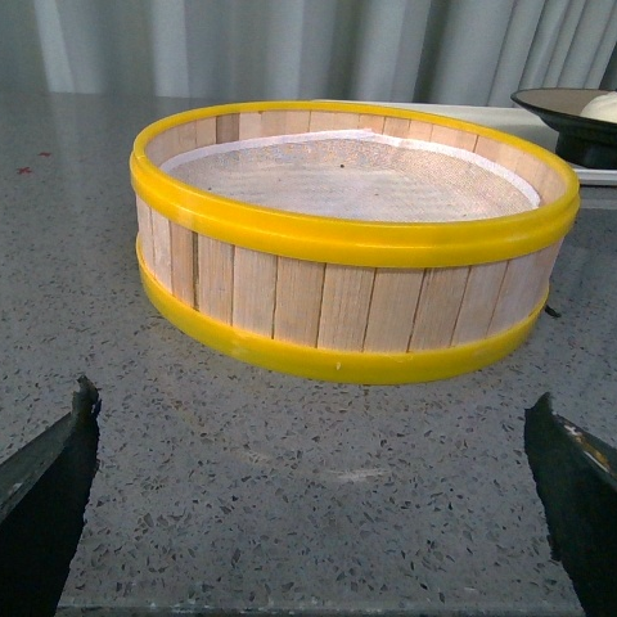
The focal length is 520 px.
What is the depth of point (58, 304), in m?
0.24
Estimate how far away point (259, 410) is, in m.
0.19
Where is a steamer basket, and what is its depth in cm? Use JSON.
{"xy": [314, 296], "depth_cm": 18.6}
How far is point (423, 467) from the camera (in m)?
0.17
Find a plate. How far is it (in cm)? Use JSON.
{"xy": [597, 144], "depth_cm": 44.5}
